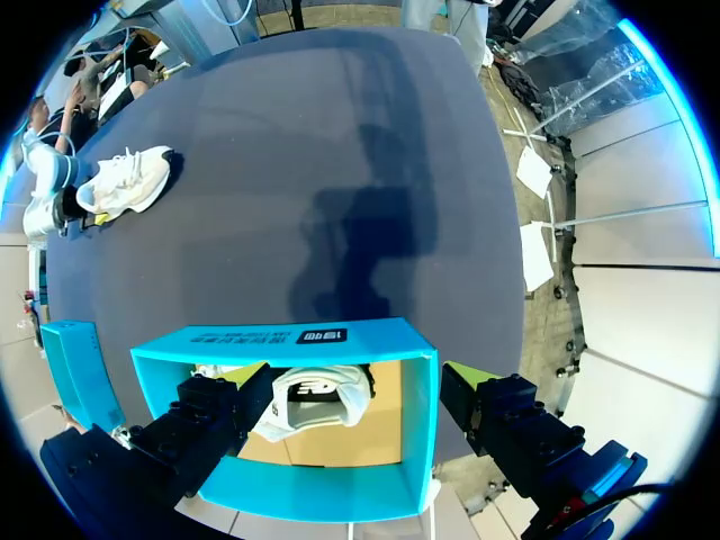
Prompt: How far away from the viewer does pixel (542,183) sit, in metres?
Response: 1.116 meters

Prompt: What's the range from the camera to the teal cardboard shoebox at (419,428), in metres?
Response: 0.244 meters

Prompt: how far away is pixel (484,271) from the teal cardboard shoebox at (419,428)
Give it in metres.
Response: 0.254 meters

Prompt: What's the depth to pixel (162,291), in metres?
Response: 0.327 meters

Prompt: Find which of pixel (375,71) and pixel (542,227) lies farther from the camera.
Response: pixel (542,227)

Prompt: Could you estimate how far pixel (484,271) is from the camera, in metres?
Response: 0.346 meters

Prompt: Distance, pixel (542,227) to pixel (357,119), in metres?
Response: 1.400 meters

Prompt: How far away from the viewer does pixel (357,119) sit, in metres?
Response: 0.331 meters

